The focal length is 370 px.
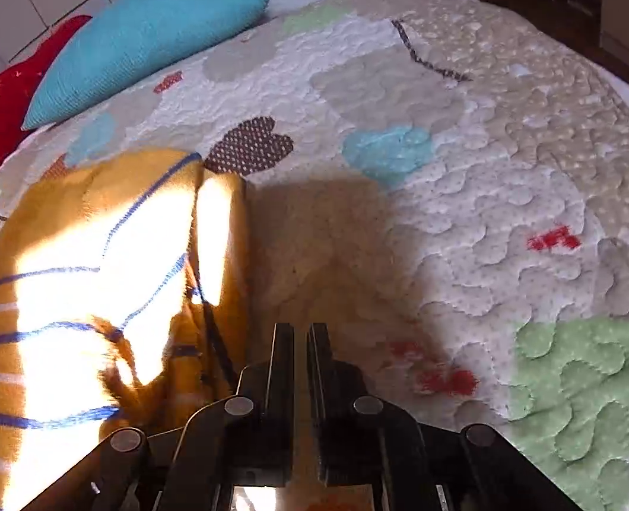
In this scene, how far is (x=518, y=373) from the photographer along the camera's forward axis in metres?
0.117

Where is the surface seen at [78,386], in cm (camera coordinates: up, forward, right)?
(-4.8, 10.4, -8.3)

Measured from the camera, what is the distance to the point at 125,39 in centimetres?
38.3

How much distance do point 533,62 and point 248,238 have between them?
0.777 feet

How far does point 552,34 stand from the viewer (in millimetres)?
1123

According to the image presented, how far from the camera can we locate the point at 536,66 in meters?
0.201

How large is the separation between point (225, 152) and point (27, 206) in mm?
165

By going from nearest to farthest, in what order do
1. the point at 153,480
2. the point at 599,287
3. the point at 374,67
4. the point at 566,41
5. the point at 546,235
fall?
the point at 153,480
the point at 599,287
the point at 546,235
the point at 374,67
the point at 566,41

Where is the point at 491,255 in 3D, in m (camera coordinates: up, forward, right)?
(-0.001, 0.148, 0.079)

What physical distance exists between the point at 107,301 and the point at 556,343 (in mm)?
178

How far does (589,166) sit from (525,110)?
0.189 ft

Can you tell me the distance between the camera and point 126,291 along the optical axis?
0.429ft

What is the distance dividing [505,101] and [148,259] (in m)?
0.223

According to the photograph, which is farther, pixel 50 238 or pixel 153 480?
pixel 50 238

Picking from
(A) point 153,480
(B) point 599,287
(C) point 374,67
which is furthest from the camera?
(C) point 374,67

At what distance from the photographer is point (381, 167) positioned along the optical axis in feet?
0.652

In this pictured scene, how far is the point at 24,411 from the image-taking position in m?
0.105

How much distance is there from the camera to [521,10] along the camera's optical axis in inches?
51.43

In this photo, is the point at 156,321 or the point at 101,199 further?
the point at 101,199

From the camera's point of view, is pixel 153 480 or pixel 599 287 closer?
pixel 153 480

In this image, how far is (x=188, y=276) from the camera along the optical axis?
14.5 centimetres

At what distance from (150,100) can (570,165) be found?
41.6 centimetres

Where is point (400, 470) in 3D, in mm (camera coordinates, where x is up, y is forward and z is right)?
(-41, 60, 17)
